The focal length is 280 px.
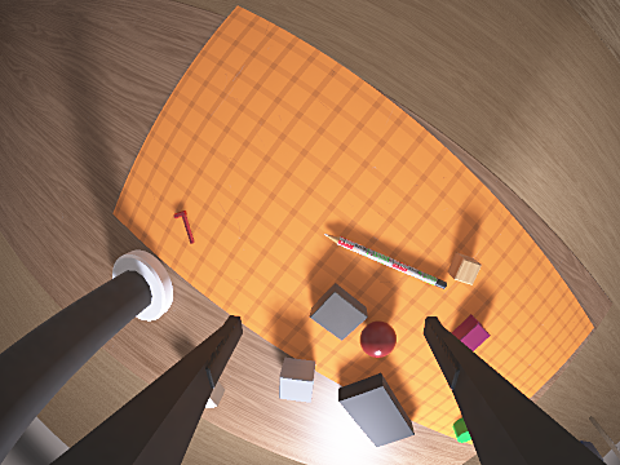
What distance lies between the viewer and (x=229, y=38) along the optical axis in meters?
0.244

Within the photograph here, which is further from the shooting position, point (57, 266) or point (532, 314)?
point (57, 266)

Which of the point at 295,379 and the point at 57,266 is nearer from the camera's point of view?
the point at 295,379

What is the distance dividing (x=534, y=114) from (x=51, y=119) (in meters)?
1.400

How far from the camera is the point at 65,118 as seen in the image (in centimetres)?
28.4

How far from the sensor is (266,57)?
24.6cm

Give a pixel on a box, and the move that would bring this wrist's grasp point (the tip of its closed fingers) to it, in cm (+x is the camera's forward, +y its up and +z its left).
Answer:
(376, 410), offset (16.8, -17.6, -6.9)

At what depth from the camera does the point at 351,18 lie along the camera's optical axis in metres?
0.803

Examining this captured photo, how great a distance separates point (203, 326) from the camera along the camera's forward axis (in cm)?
32.6

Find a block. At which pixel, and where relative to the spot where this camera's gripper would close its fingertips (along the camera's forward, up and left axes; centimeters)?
(464, 269), offset (11.8, 1.0, -14.1)

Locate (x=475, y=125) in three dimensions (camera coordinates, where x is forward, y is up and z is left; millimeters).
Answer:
(843, 384, -588)

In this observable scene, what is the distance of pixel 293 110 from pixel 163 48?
0.184 metres

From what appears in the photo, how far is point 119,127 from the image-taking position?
27.9 centimetres

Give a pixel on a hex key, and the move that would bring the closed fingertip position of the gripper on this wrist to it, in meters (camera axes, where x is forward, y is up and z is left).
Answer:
(186, 225), offset (0.158, 0.054, 0.145)

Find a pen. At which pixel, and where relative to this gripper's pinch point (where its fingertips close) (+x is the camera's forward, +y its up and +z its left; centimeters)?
[388, 261], offset (14.0, 1.8, -6.6)

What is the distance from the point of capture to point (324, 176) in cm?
26.8

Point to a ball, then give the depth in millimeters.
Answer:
[377, 339], 263 millimeters

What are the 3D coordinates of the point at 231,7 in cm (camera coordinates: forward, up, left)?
(82.8, 86.7, 31.7)

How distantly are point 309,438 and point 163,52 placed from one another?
0.562 metres

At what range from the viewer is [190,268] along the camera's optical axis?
0.307m

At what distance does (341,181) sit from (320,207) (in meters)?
0.032

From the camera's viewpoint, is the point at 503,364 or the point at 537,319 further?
the point at 503,364
